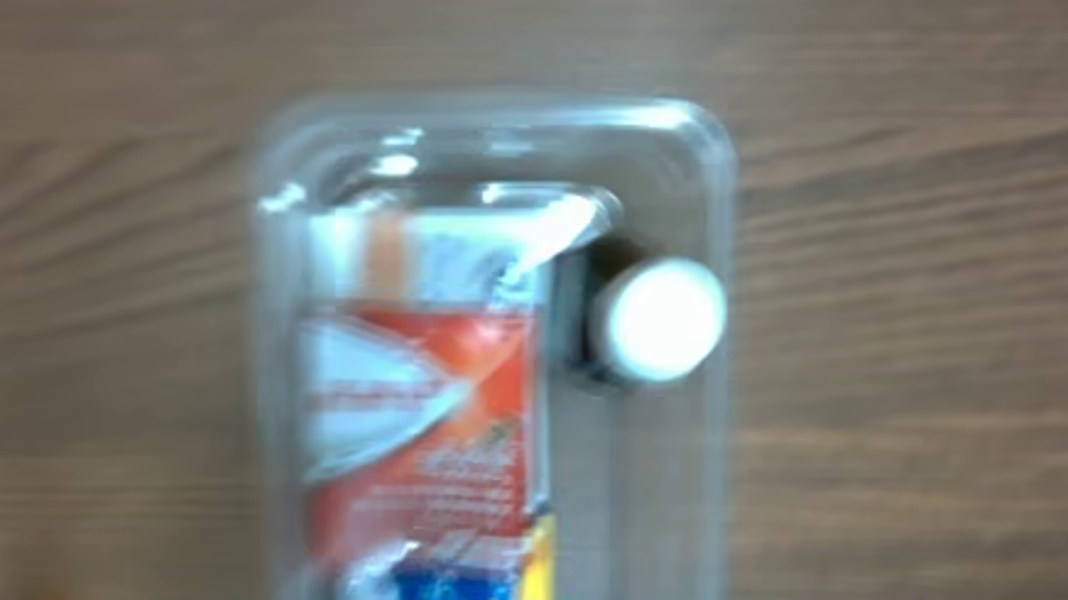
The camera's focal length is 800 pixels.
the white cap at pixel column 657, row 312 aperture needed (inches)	1.4
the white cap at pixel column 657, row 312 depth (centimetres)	20.6
